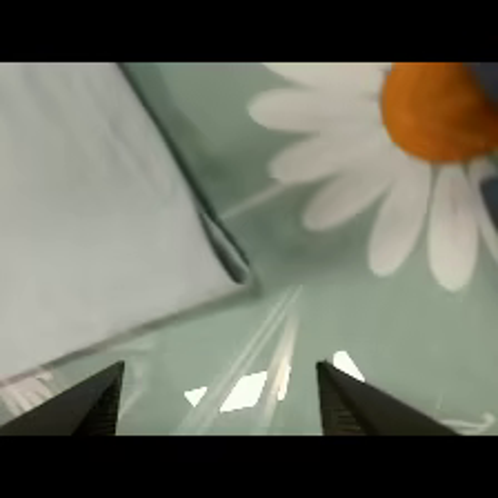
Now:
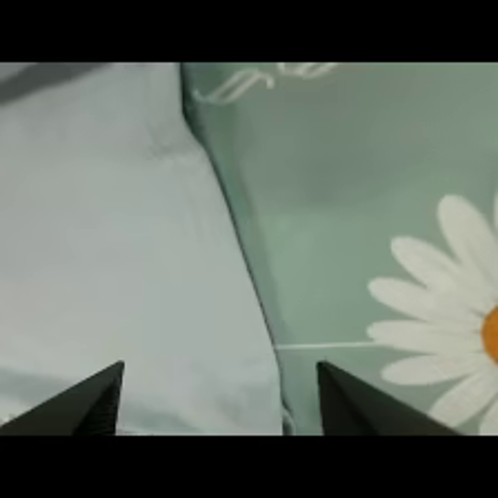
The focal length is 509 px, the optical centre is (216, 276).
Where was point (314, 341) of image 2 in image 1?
[232, 203]
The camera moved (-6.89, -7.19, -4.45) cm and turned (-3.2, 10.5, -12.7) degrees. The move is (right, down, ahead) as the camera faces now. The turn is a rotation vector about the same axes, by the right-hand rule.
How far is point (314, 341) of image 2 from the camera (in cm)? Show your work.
Match in image 1: (232, 203)
Lens distortion: small
Corrected for the turn = (232, 203) rotated by (3.2, -10.5, 12.7) degrees = (158, 168)
Disparity in y = 168 - 341 = -173 px
Pixels from centre = 168 - 276 = -108 px
Depth = (focal length * move down - pixels from centre * move ahead) / disparity = (509 * (-7.19) - (-108) * (-4.45)) / (-173) = (-3659.71 - 480.6) / (-173) = -4140.31 / (-173) = 23.9 cm
